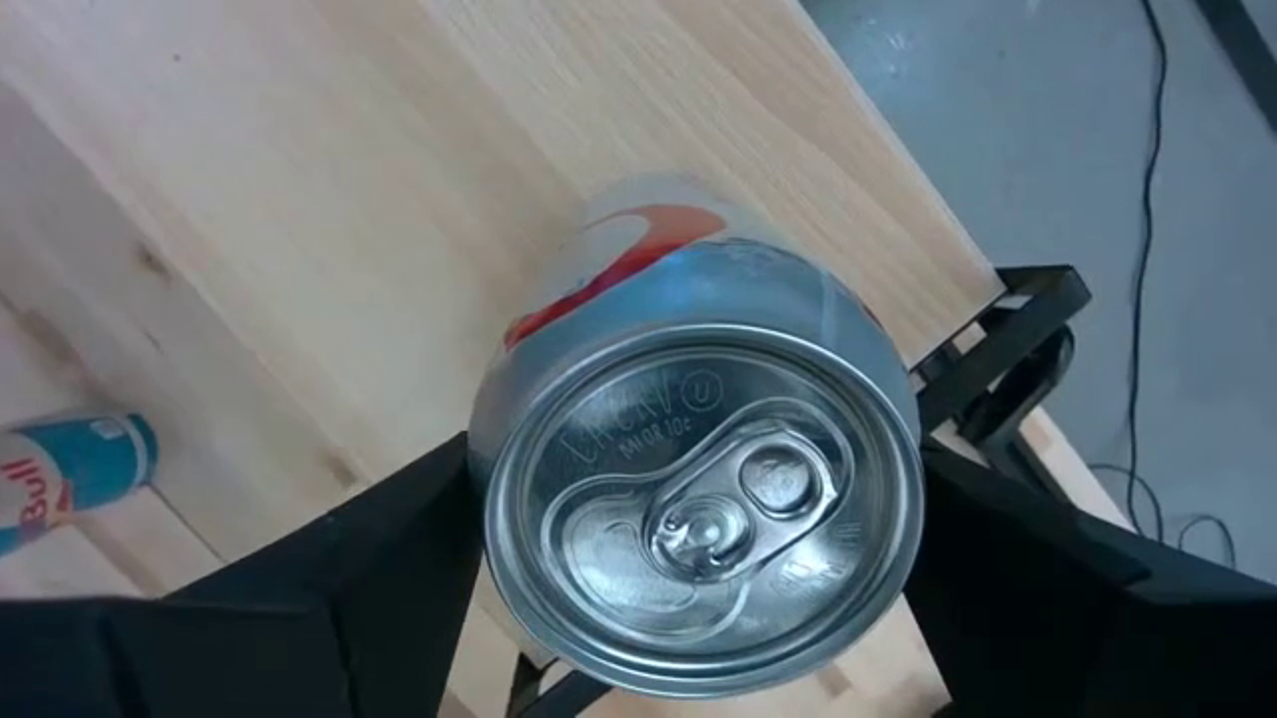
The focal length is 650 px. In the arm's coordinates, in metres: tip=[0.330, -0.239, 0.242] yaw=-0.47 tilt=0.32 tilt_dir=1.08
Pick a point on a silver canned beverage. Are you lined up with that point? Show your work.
Silver canned beverage: at (699, 507)
Where the gripper would land: (697, 466)
Gap right in the image ≈ -0.002 m
Gap up in the image ≈ 0.000 m
Image right, in the arm's axes = (cos(yaw), sin(yaw)) = (cos(-0.47), sin(-0.47)) = (0.892, -0.453)
Image up, in the arm's axes = (-sin(yaw), cos(yaw)) = (0.453, 0.892)
Move = gap right · image right + gap up · image up = -0.002 · (0.892, -0.453) + 0.000 · (0.453, 0.892) = (-0.002, 0.001) m
Goal = tip + move = (0.330, -0.239) + (-0.002, 0.001) = (0.328, -0.238) m
Length of the move = √((-0.002)² + 0.001²) = 0.002 m
Lined up (within 0.02 m)? 0.002 < 0.02, so yes
